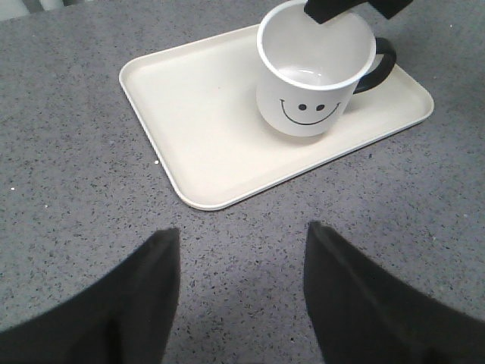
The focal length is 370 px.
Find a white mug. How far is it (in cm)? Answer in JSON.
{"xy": [317, 64], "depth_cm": 36.7}
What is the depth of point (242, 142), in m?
0.38
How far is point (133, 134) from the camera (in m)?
0.38
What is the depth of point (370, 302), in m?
0.07
